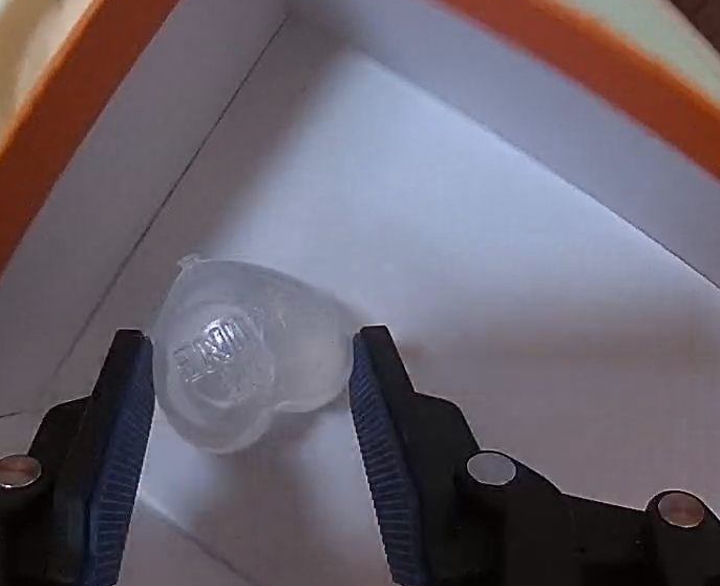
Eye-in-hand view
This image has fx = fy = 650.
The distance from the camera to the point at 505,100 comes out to 12 cm.
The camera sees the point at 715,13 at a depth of 46 cm.
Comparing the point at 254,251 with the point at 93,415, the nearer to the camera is the point at 93,415.
